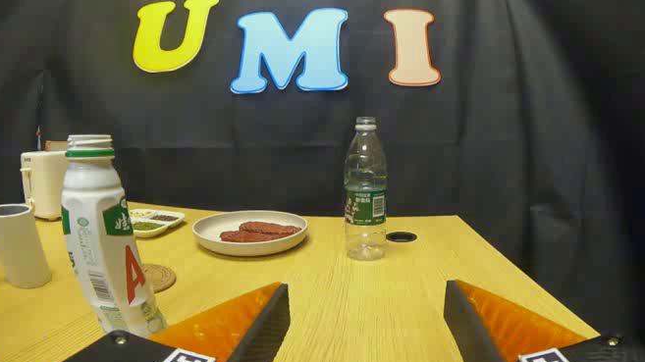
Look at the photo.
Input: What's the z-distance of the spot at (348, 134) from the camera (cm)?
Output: Roughly 84.5 cm.
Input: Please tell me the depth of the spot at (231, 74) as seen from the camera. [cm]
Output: Roughly 83.3 cm.
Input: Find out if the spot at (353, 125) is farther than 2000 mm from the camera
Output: Nope.
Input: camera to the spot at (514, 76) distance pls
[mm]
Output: Roughly 741 mm.
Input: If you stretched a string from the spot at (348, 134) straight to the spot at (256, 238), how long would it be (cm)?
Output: Roughly 46.6 cm.
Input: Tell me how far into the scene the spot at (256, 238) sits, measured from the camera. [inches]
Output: Roughly 19.2 in.
